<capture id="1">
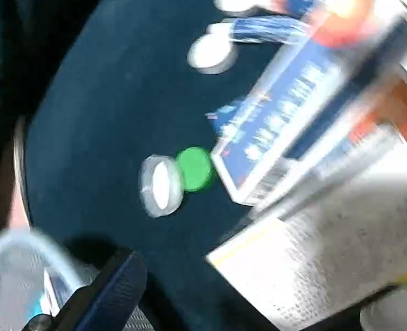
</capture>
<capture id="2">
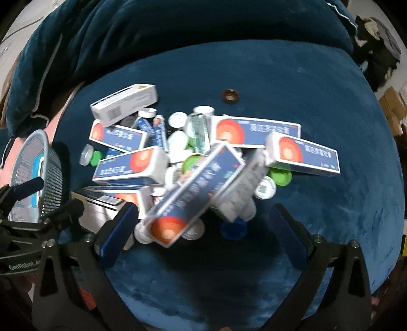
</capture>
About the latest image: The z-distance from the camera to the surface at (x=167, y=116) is 264 mm.
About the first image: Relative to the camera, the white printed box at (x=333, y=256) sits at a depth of 135 mm.
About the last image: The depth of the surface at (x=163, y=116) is 265 mm.
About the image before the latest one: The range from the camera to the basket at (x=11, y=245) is 234 mm.
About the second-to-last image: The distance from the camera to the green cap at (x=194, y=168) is 227 mm.
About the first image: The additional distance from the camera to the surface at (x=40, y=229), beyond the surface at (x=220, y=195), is 125 mm.
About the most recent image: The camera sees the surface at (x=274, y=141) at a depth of 160 mm.
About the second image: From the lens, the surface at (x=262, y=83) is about 280 mm away.
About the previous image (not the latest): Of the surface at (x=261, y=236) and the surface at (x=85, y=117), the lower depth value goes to the surface at (x=261, y=236).
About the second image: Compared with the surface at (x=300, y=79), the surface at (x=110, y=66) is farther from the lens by 46 mm.
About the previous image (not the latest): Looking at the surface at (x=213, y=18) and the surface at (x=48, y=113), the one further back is the surface at (x=48, y=113).
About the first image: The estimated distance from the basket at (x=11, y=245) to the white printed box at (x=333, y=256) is 238 mm.
